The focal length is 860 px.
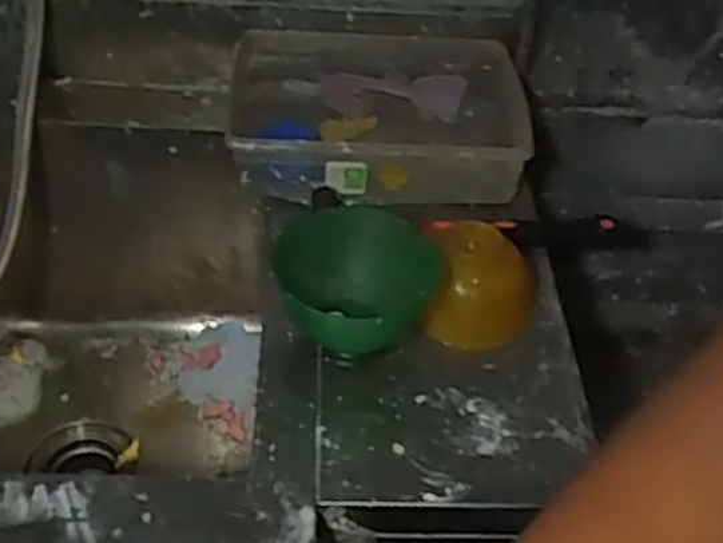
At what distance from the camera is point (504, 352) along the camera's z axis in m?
0.664

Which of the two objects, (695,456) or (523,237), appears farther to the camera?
(523,237)

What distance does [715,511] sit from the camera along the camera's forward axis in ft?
1.138

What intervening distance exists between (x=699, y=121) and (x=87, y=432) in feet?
2.381

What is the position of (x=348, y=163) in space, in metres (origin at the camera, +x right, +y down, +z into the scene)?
(-0.012, -0.093, 0.744)

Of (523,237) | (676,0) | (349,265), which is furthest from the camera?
(676,0)

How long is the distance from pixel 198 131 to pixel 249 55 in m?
0.090

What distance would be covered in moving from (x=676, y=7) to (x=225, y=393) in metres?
0.621

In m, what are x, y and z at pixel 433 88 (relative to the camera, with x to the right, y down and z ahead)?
(0.073, -0.184, 0.865)

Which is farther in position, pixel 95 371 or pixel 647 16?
pixel 95 371

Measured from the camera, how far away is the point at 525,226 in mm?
755

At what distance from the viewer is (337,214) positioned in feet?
2.113

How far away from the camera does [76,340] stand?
998 mm

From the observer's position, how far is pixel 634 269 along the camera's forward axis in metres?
1.021

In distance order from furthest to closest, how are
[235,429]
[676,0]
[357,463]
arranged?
[235,429] → [676,0] → [357,463]

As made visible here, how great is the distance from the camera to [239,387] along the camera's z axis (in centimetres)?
97.8

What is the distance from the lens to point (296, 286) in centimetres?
66.3

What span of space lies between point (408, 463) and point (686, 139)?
51.8cm

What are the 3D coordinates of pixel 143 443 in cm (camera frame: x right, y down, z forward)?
(-23.4, 18.5, 92.2)

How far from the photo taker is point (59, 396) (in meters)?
0.946

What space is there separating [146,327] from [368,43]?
426 mm

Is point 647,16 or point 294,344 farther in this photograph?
point 647,16

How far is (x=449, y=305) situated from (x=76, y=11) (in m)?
0.455
